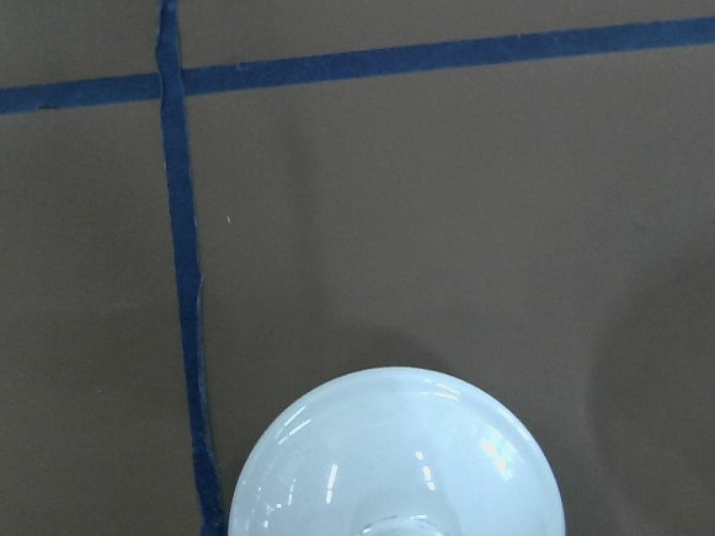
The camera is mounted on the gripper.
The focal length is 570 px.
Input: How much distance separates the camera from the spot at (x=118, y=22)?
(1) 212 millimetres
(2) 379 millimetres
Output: (1) 212 millimetres
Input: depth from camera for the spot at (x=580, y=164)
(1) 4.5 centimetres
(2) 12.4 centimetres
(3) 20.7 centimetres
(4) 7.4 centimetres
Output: (3) 20.7 centimetres
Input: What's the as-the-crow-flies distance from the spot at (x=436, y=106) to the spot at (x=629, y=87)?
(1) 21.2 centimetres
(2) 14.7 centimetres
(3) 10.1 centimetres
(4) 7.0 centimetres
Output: (4) 7.0 centimetres
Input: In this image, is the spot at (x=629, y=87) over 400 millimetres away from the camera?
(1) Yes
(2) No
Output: (2) No
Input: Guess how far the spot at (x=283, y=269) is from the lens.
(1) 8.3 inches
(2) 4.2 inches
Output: (1) 8.3 inches
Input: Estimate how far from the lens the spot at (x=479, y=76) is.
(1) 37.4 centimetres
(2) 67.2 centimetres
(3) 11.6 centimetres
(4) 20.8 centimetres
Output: (4) 20.8 centimetres
